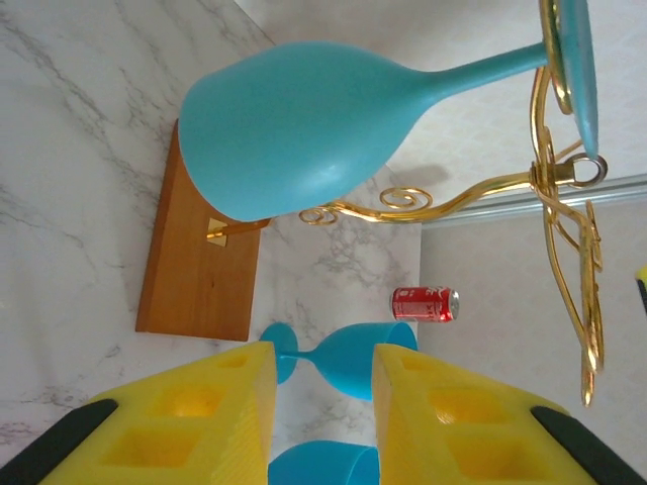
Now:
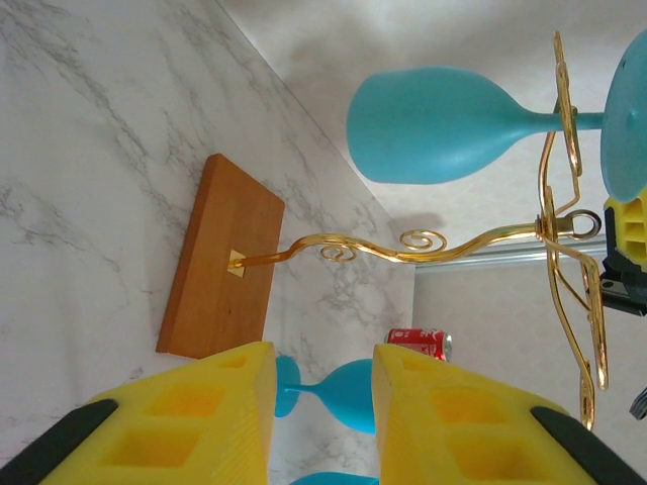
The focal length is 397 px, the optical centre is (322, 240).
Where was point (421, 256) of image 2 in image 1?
[404, 215]
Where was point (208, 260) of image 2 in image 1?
[183, 229]
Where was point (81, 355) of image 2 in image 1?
[48, 337]
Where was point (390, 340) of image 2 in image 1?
[395, 300]
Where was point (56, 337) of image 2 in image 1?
[16, 321]
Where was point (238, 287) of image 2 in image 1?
[220, 257]
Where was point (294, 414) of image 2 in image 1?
[293, 380]
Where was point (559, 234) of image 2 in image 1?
[558, 183]
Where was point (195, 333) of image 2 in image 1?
[174, 307]
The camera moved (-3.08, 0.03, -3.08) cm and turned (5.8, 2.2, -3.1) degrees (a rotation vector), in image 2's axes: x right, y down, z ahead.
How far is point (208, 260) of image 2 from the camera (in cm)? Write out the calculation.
In image 1: (183, 229)
Lens distortion: small
With the camera's turn undone = (183, 229) rotated by (-5.8, -2.2, 3.1) degrees = (165, 261)
Parallax in x = 165 - 208 = -43 px
Pixels from centre = 165 - 322 = -157 px
Depth = (focal length * move right - pixels from centre * move ahead) / parallax = (397 * (-3.08) - (-157) * (-3.08)) / (-43) = (-1222.76 - 483.56) / (-43) = -1706.32 / (-43) = 39.7 cm
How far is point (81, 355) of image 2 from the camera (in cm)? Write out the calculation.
In image 1: (48, 337)
Lens distortion: small
With the camera's turn undone = (48, 337) rotated by (-5.8, -2.2, 3.1) degrees = (10, 368)
Parallax in x = 10 - 81 = -71 px
Pixels from centre = 10 - 322 = -312 px
Depth = (focal length * move right - pixels from centre * move ahead) / parallax = (397 * (-3.08) - (-312) * (-3.08)) / (-71) = (-1222.76 - 960.96) / (-71) = -2183.72 / (-71) = 30.8 cm
